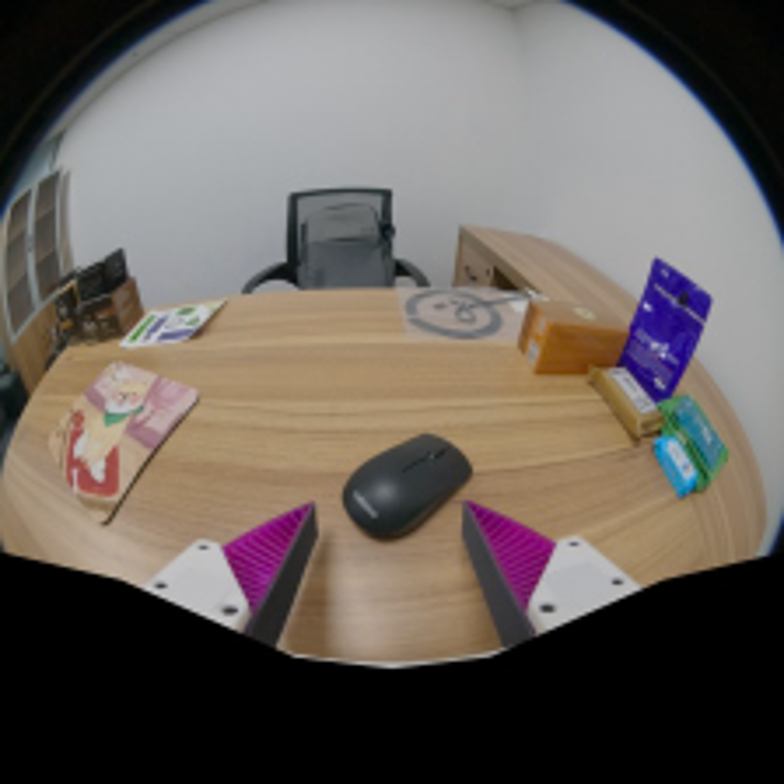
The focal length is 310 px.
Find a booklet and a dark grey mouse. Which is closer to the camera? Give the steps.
Booklet: at (145, 404), depth ~ 28.5 cm
Dark grey mouse: at (397, 488), depth ~ 20.6 cm
Compare the depths: 20.6 < 28.5
Closer to the camera: dark grey mouse
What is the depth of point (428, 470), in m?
0.221
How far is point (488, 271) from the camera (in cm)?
89.7
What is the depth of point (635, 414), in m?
0.273
